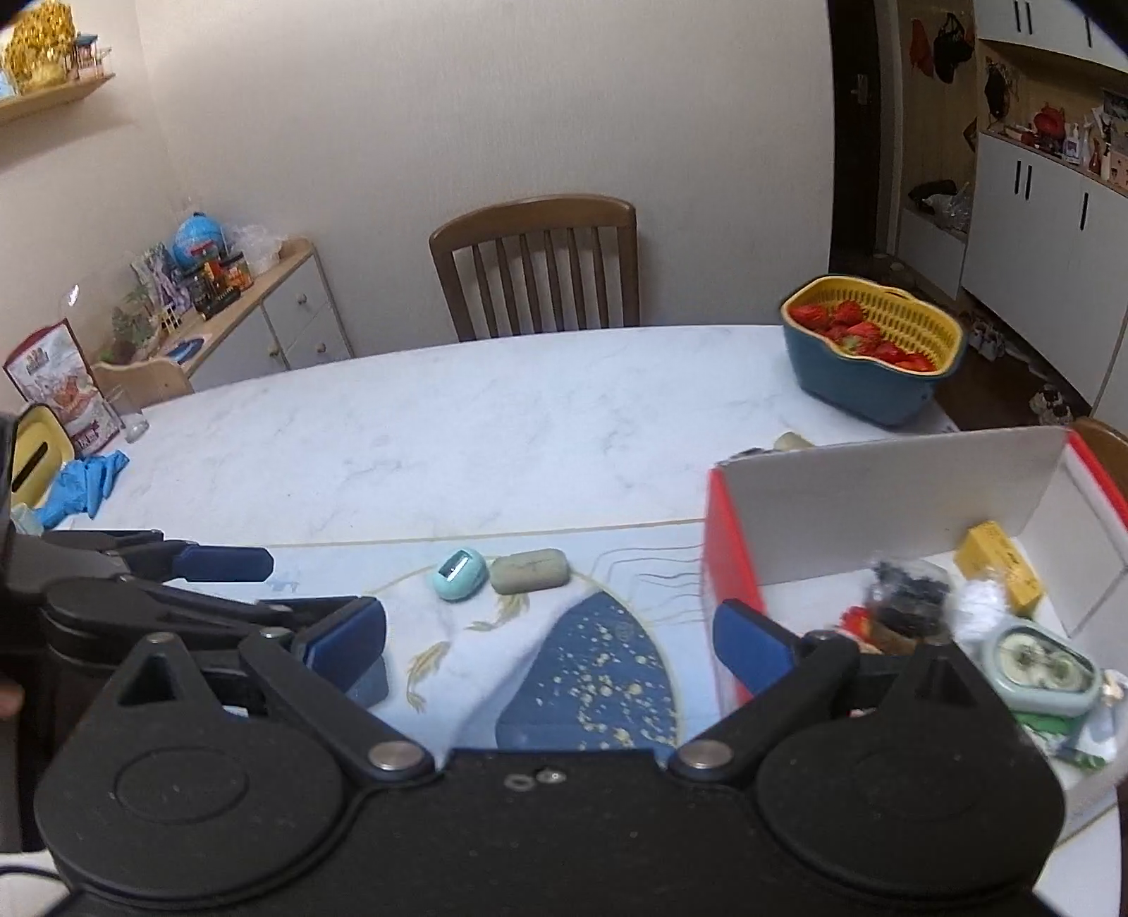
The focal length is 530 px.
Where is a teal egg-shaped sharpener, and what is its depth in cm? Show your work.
Position in the image: (459, 573)
Endpoints: (438, 595), (483, 558)
Size in pixels = sqrt((483 - 438)^2 + (595 - 558)^2) = 58 px
Actual size ≈ 4.0 cm
Depth = focal length * actual size / size in pixels = 530 * 4.0 / 58 = 36.6 cm
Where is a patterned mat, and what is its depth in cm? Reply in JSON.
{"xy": [593, 678], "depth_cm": 29.5}
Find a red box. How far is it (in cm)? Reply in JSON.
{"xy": [730, 565], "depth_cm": 22.9}
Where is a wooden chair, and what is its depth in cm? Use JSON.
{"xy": [536, 265], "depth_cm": 115.2}
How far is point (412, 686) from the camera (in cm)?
30.4
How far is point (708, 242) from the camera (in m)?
1.14
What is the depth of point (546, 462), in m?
0.44
